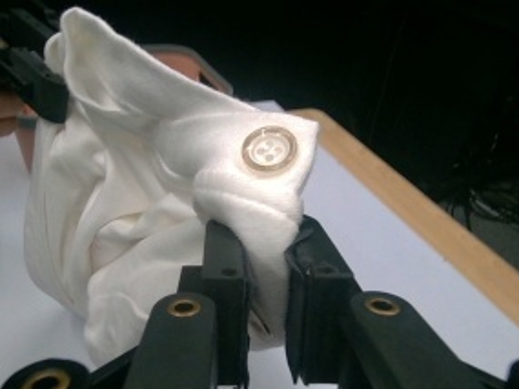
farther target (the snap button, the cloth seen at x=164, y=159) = The cloth.
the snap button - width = 1.3 cm.
